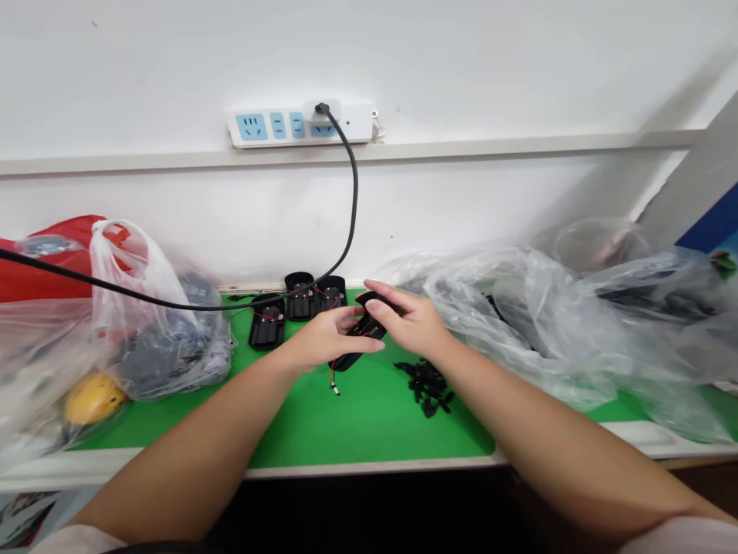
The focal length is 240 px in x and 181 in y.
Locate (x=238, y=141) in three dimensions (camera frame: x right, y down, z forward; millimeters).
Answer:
(-170, -233, 295)

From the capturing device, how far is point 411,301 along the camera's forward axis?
292 mm

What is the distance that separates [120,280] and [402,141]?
439 millimetres

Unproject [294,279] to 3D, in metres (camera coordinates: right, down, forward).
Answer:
(-0.160, 0.006, 0.500)

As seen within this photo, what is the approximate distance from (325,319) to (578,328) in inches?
13.05

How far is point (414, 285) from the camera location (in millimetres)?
493

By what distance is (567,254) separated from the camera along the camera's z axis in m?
0.513

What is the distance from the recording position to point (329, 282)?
0.506m

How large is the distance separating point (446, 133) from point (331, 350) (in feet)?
1.368

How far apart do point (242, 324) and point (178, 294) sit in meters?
0.181

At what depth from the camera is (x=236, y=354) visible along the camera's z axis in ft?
1.205

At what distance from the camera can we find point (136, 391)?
25.5 cm

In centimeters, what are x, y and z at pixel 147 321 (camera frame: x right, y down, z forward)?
(-27.2, 7.2, 26.3)

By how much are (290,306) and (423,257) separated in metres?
0.285

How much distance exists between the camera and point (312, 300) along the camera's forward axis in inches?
18.75

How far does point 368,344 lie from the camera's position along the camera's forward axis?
277mm

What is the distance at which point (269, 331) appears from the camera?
0.383 m

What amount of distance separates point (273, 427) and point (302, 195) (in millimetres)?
434
